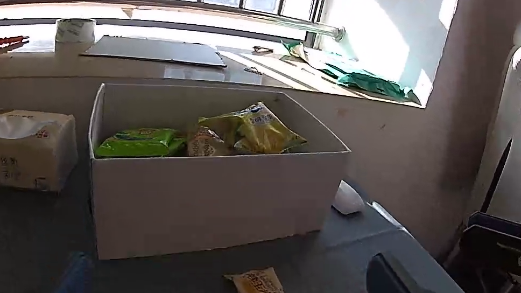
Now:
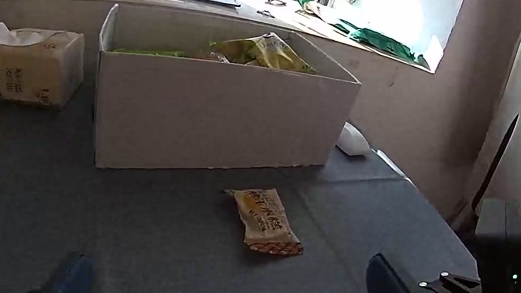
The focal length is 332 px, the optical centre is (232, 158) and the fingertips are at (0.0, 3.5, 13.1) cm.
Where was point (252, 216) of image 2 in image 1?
out of view
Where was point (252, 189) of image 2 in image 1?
[250, 272]
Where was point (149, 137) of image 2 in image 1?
[148, 231]
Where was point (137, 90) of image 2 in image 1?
[131, 191]
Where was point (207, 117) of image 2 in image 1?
[202, 207]
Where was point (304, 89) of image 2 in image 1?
[294, 168]
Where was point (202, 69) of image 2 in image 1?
[193, 166]
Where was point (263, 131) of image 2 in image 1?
[258, 211]
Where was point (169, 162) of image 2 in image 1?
[169, 250]
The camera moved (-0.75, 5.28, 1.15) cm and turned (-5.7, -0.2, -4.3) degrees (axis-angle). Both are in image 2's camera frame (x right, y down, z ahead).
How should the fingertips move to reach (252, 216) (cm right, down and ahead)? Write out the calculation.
Match in image 1: out of view, so can't triangulate
Depth by eye ≈ 28.9 cm
Right of the camera = (x - centre x) · depth / focal length = (252 - 232) · 28.9 / 332 = 1.7 cm
Down from the camera = (y - centre y) · depth / focal length = (216 - 158) · 28.9 / 332 = 5.0 cm
From the fingertips = (right, down, depth) - fingertips = (1.7, 5.0, 28.9) - (0.0, 3.5, 13.1) = (1.7, 1.5, 15.8) cm
Would closing now pinch that exact spot? no
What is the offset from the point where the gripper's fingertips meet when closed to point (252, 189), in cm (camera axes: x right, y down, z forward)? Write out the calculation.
Match in image 1: (250, 272)
Lens distortion: too large to triangulate
Depth by eye ≈ 32.0 cm
Right of the camera = (x - centre x) · depth / focal length = (252 - 232) · 32.0 / 332 = 1.9 cm
Down from the camera = (y - centre y) · depth / focal length = (189 - 158) · 32.0 / 332 = 3.0 cm
From the fingertips = (right, down, depth) - fingertips = (1.9, 3.0, 32.0) - (0.0, 3.5, 13.1) = (1.9, -0.5, 18.9) cm
Would closing now pinch that exact spot? no
